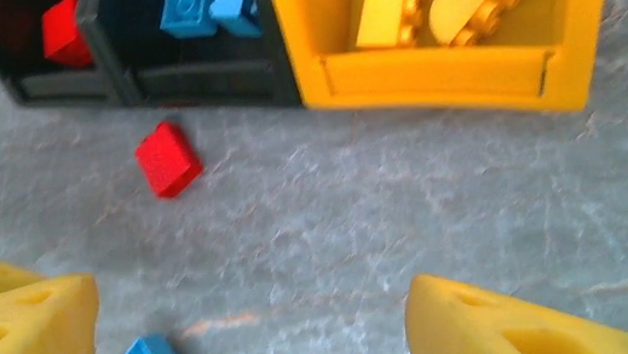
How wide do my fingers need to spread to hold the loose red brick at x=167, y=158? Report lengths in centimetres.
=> Somewhere near 3.7 centimetres.
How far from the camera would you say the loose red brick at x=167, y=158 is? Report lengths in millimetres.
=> Roughly 298 millimetres from the viewpoint.
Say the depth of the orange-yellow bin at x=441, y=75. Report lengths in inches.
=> I'd estimate 7.9 inches.
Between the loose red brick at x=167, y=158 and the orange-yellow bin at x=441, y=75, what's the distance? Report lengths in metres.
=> Straight line: 0.171 metres.
